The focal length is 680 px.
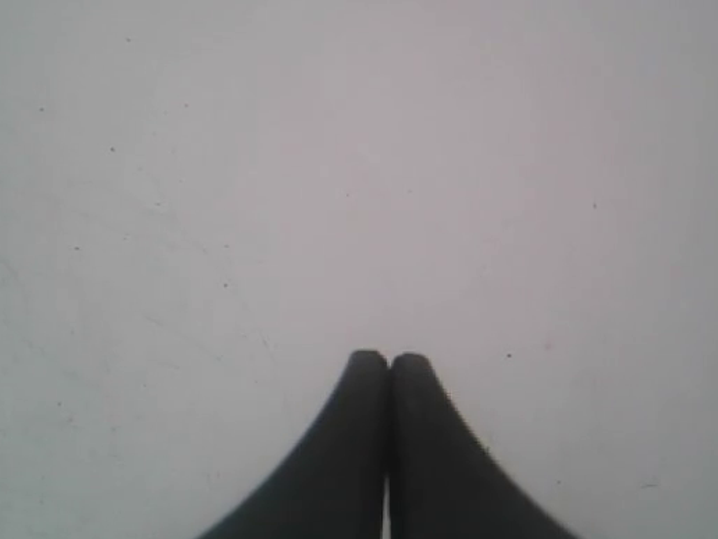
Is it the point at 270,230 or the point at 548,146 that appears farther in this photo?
the point at 548,146

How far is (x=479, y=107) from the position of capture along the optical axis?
34.6cm

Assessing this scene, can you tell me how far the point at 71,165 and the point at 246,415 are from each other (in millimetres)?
129

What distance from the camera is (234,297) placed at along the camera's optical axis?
0.913 ft

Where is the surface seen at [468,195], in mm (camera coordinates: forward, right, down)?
(321, 52, -35)

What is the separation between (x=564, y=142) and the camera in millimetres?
347

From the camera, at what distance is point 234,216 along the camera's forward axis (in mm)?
294

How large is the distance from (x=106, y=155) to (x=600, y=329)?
0.745 feet

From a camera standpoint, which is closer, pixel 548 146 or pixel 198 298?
pixel 198 298

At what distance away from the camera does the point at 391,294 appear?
0.956ft

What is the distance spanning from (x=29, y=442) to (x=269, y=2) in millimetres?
233

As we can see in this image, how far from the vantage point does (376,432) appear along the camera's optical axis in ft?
0.303

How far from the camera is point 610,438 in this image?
28.2 centimetres

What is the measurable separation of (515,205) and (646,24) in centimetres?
17.0

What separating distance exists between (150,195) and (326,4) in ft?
0.479

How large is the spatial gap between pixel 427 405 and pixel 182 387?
0.179 meters

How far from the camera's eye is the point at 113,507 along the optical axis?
239mm

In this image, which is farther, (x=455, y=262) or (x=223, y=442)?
(x=455, y=262)

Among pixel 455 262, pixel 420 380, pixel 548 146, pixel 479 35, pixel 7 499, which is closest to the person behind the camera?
pixel 420 380

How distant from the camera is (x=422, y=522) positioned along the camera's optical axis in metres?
0.071

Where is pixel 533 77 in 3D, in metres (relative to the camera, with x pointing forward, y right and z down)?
(0.363, 0.095, -0.104)

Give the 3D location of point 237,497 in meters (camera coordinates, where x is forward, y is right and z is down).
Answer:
(0.247, -0.042, 0.079)

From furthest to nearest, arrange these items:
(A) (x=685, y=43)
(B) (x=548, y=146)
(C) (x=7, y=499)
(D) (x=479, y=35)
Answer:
(A) (x=685, y=43)
(D) (x=479, y=35)
(B) (x=548, y=146)
(C) (x=7, y=499)
